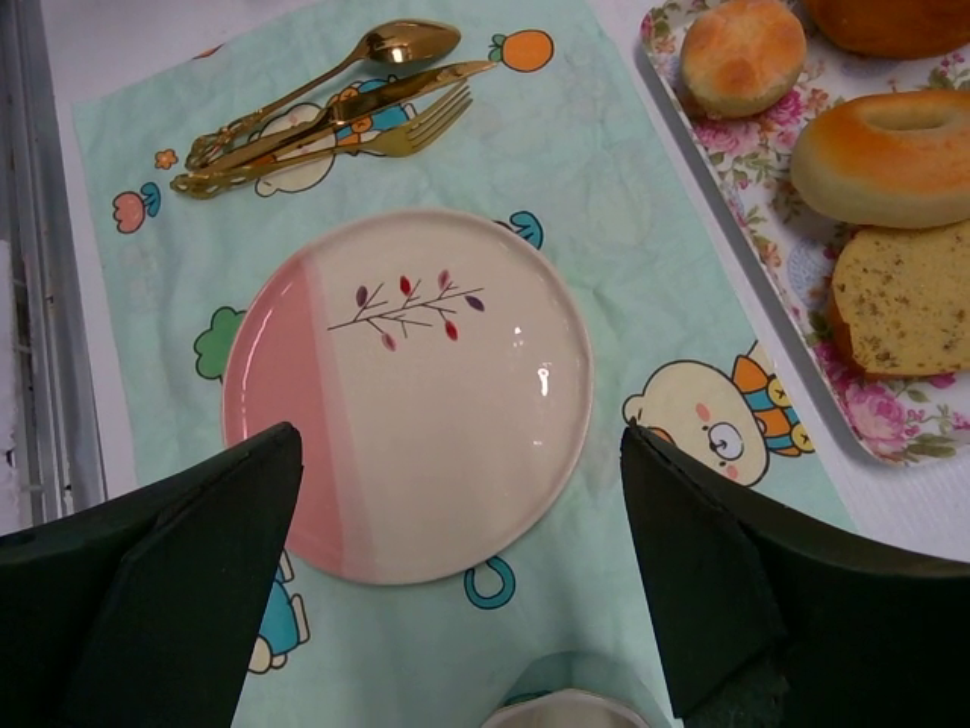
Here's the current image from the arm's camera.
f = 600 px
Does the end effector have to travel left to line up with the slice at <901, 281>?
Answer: No
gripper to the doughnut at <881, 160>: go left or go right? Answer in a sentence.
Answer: That's right.
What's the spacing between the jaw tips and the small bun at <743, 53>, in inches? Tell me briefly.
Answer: 11.4in, roughly.
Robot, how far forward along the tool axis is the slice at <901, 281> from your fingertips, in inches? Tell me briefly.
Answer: Estimated 5.2in.
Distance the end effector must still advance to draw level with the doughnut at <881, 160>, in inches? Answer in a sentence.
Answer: It's 6.6in.
